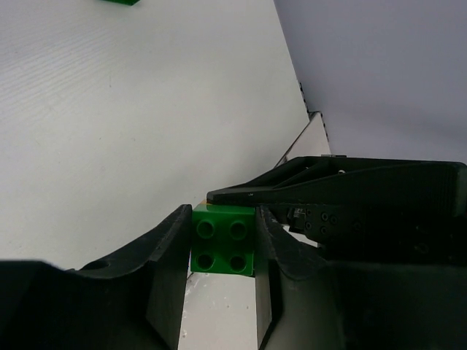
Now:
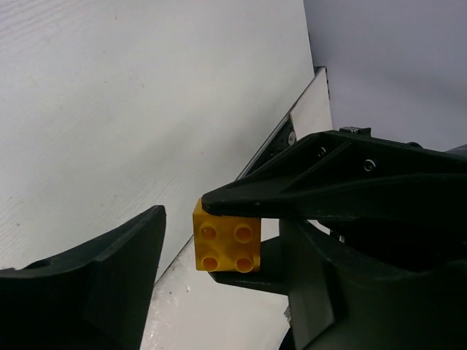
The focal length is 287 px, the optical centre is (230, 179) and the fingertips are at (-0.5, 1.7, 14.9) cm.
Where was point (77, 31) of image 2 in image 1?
[75, 99]
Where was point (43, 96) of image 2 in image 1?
[44, 153]
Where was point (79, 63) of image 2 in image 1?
[76, 125]
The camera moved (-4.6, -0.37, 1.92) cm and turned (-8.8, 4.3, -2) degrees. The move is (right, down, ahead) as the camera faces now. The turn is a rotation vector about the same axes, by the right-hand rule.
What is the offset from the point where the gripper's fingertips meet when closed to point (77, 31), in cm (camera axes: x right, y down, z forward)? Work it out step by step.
Same point in image 1: (75, 99)
Lens distortion: small
Without the rotation = (75, 99) rotated by (8.8, -4.3, 2) degrees = (39, 37)
Shift in x = 39 − 77 = -38 px
Pixels from centre = 39 − 230 = -191 px
Depth = (focal length × move right − pixels from centre × move ahead) ÷ shift = (287 × (-4.6) − (-191) × 1.92) ÷ (-38) = (-1320.2 − (-366.72)) ÷ (-38) = -953.48 ÷ (-38) = 25.1 cm
Right of the camera ≈ -13.6 cm
Down from the camera ≈ -13.2 cm
Offset = (right, down, depth) − fingertips = (-13.6, -13.2, 25.1) − (-0.5, 1.7, 14.9) = (-13.1, -14.9, 10.2) cm
Between the fingers? no
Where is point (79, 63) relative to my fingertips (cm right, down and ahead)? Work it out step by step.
Same point in image 1: (76, 125)
Lens distortion: small
Without the rotation = (76, 125) rotated by (8.8, -4.3, 2) degrees = (42, 68)
Shift in x = 42 − 79 = -37 px
Pixels from centre = 42 − 230 = -188 px
Depth = (focal length × move right − pixels from centre × move ahead) ÷ shift = (287 × (-4.6) − (-188) × 1.92) ÷ (-37) = (-1320.2 − (-360.96)) ÷ (-37) = -959.24 ÷ (-37) = 25.9 cm
Right of the camera ≈ -13.9 cm
Down from the camera ≈ -10.6 cm
Offset = (right, down, depth) − fingertips = (-13.9, -10.6, 25.9) − (-0.5, 1.7, 14.9) = (-13.4, -12.3, 11.0) cm
Between the fingers? no
